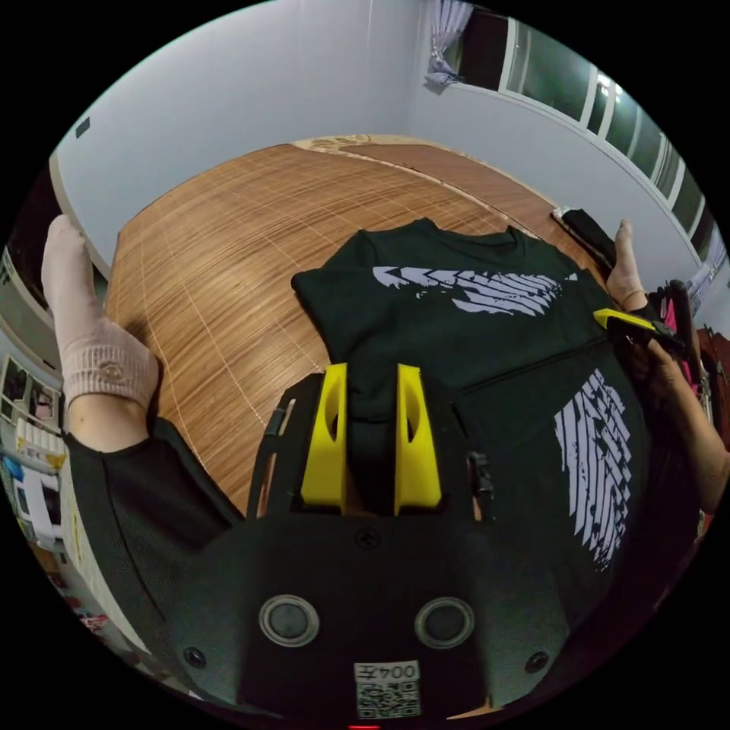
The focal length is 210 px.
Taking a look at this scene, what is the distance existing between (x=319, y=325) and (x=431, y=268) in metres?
0.18

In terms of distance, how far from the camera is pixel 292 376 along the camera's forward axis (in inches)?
8.30

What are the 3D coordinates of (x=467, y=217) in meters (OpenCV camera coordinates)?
(0.219, -0.344, 0.373)

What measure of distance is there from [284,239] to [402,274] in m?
0.21

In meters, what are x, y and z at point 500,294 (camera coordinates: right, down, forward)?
(0.194, -0.114, 0.268)

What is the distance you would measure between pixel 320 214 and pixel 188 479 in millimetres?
448

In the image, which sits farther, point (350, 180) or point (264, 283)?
point (350, 180)

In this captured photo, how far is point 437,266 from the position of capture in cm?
27.8

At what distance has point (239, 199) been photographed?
0.38 m

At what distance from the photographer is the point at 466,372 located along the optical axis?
215mm

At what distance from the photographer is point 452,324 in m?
0.24

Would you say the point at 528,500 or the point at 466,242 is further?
the point at 466,242

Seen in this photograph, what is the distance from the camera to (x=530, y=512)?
0.534ft

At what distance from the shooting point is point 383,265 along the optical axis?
26.2 centimetres

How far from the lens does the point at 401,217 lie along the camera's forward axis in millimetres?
343

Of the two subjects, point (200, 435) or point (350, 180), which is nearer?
point (200, 435)

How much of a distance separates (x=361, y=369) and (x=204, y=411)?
0.575 ft

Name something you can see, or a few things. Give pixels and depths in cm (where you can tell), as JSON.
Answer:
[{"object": "grey wall", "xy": [251, 83]}, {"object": "brown woven bamboo mat", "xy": [227, 236], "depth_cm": 30.7}, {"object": "window", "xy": [609, 114]}]
